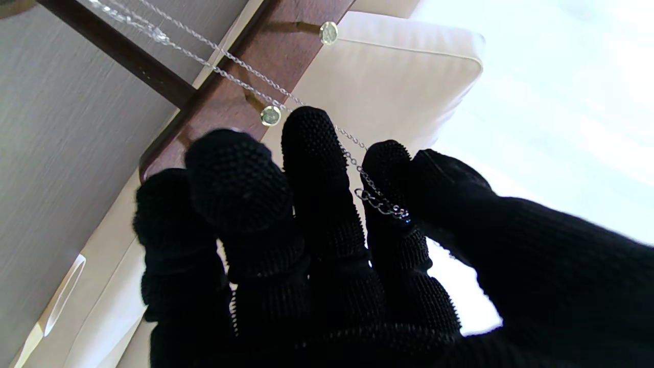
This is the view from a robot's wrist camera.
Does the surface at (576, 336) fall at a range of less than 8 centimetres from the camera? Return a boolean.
True

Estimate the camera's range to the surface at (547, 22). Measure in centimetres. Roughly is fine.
29 centimetres.

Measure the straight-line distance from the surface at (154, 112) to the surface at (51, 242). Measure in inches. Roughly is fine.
8 inches.

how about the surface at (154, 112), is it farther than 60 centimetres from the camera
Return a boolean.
False

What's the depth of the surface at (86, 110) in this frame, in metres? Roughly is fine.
0.26 metres.

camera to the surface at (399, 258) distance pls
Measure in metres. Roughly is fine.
0.11 metres.

